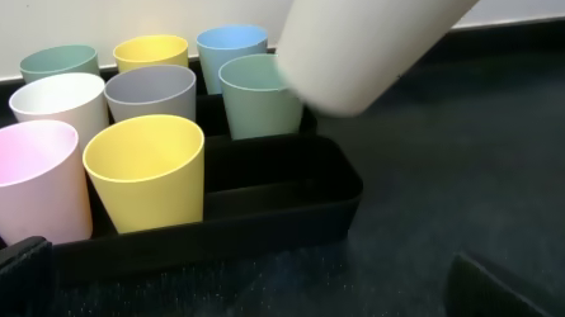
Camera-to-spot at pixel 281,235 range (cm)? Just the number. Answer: 28.2
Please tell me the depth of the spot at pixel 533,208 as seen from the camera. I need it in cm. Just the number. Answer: 34.4
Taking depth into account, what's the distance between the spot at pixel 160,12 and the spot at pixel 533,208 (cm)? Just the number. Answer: 39.8
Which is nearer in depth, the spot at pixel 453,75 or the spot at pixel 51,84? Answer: spot at pixel 51,84
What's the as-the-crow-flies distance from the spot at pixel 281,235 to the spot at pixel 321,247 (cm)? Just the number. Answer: 3.5
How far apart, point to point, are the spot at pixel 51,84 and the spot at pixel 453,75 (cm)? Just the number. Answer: 47.6
